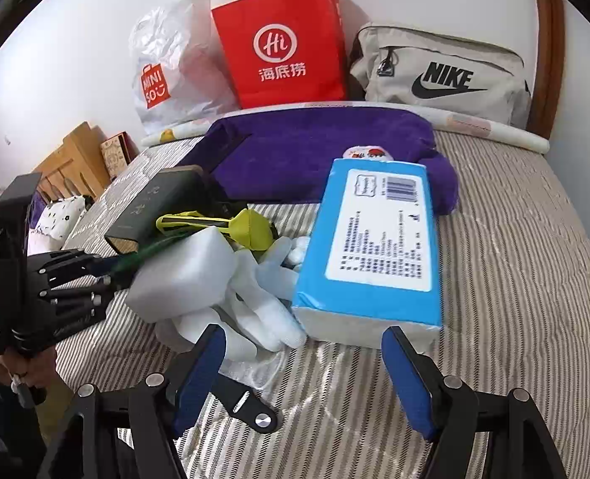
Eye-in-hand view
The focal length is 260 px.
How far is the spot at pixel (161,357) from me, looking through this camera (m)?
I'd estimate 0.194 m.
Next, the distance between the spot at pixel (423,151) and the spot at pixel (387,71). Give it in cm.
They're about 23.5 cm apart.
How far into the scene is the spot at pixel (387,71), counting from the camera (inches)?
About 14.4 in.
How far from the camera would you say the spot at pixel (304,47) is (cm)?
I'd estimate 38.4 cm.
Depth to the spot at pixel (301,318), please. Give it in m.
Somewhere near 0.153 m.
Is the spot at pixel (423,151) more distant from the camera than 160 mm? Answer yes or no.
yes
